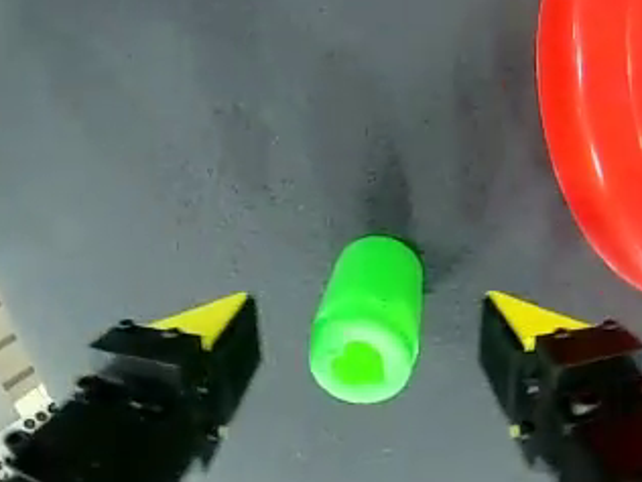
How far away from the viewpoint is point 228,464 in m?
0.18

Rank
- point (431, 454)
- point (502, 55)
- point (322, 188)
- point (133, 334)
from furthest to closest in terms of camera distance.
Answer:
point (431, 454) > point (322, 188) > point (502, 55) > point (133, 334)

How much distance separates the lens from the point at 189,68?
13.0 centimetres

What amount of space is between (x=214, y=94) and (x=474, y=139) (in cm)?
8.2

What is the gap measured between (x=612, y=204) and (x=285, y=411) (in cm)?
13.3

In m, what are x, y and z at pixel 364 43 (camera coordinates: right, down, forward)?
(0.012, -0.057, 0.115)

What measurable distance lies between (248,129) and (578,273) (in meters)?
0.11

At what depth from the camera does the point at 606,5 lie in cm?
7.9

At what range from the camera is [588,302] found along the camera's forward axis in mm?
121

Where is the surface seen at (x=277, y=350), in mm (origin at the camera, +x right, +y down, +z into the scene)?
(-16, 39, 150)

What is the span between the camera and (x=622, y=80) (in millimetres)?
83

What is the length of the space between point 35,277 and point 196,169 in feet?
0.37

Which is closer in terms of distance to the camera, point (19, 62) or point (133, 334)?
point (133, 334)

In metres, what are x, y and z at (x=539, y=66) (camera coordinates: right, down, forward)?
(0.060, -0.047, 0.100)

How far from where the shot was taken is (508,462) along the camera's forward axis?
14.5cm

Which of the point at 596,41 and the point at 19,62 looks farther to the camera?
the point at 19,62

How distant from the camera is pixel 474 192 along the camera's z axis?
120mm

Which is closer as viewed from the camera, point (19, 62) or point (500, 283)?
point (500, 283)

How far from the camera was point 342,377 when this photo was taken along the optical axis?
8.7 cm

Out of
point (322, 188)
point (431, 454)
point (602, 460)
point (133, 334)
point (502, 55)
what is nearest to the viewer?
point (602, 460)

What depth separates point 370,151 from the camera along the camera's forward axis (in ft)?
0.41

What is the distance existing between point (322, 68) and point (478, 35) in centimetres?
4.8

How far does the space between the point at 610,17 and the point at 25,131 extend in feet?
0.73
